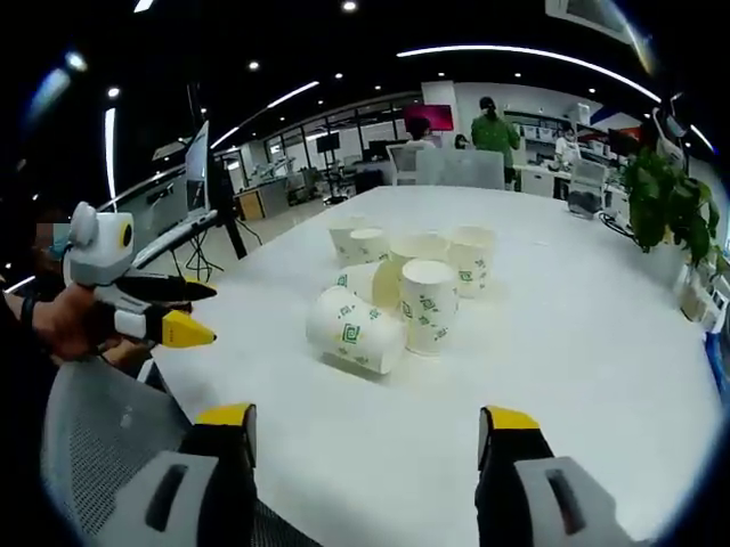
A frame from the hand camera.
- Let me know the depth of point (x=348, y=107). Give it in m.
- Roughly 3.97 metres
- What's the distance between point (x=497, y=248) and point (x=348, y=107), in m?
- Roughly 5.23 metres
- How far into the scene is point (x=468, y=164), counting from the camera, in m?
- Roughly 0.96 metres
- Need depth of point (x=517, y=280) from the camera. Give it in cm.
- Roughly 33 centimetres
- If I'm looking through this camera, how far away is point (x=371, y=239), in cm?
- Roughly 33 centimetres
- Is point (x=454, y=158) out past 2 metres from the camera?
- Nope
